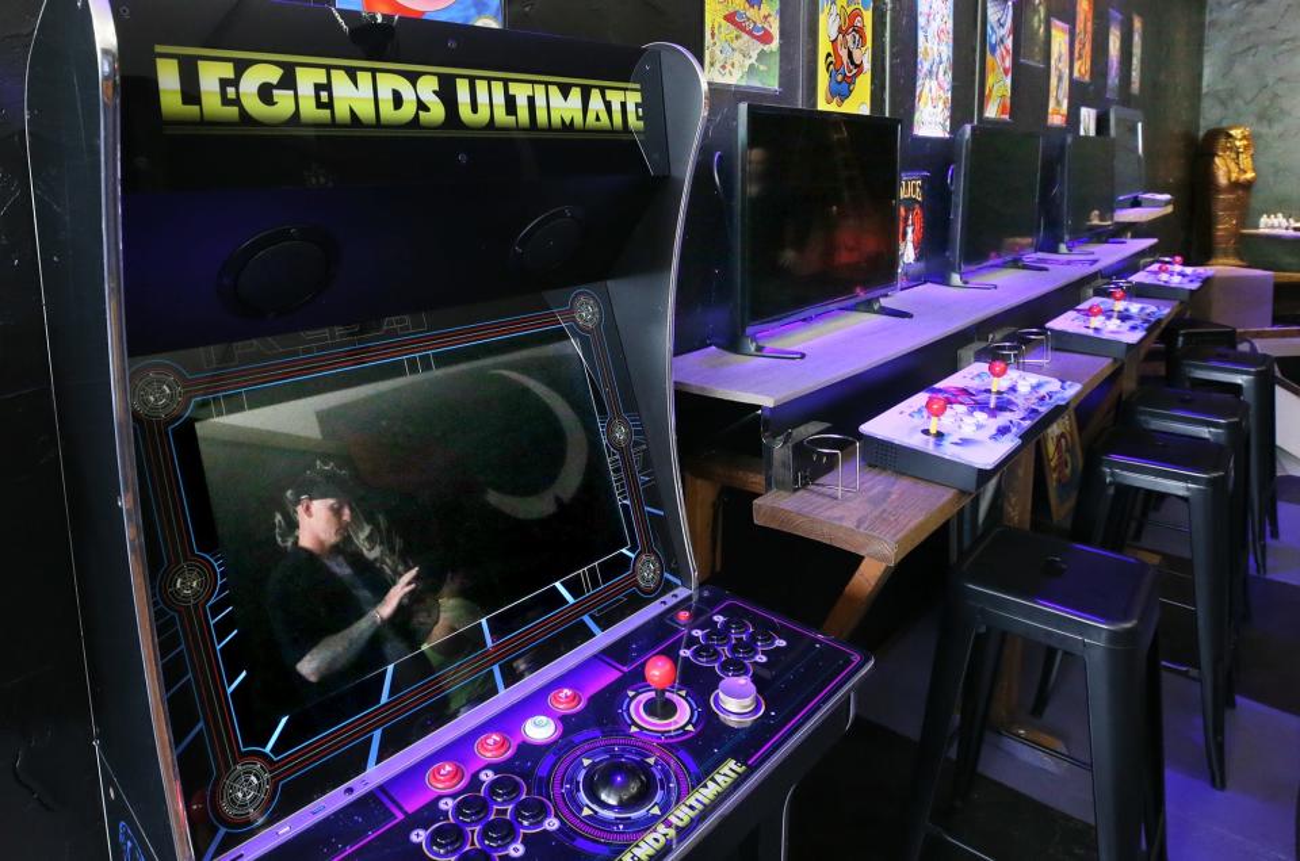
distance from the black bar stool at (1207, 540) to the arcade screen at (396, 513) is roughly 1.56 m
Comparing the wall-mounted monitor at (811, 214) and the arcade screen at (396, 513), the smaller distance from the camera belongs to the arcade screen.
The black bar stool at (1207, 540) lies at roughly 2.07 m from the camera.
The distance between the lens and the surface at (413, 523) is 1.27 m.
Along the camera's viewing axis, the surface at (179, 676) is 1.08 m out.
